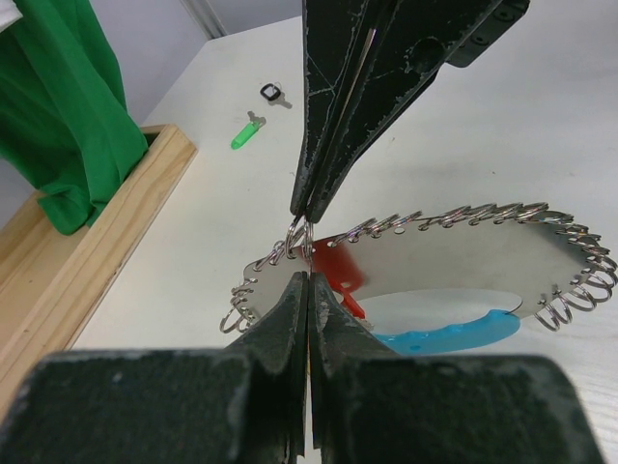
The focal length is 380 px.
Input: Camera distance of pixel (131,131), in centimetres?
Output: 44.1 cm
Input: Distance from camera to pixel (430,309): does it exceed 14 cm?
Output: yes
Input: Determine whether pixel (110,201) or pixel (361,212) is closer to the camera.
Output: pixel (361,212)
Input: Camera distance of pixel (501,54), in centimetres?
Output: 39.1 cm
